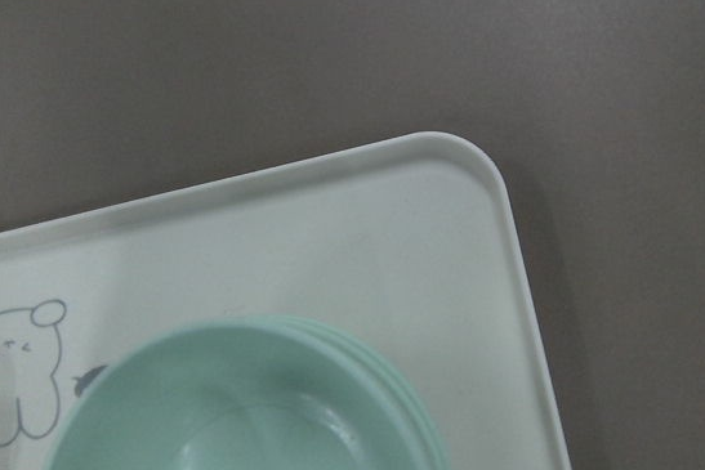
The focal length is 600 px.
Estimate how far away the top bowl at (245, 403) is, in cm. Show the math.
Physical size: about 12.4 cm
Edge pixels: (79, 404), (418, 404)
Size in pixels = 418 - 79 = 339 px
Distance = focal length * physical size / size in pixels = 600 * 12.4 / 339 = 21.9 cm
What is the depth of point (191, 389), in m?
0.23
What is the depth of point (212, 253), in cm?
27.9
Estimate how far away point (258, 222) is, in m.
0.28
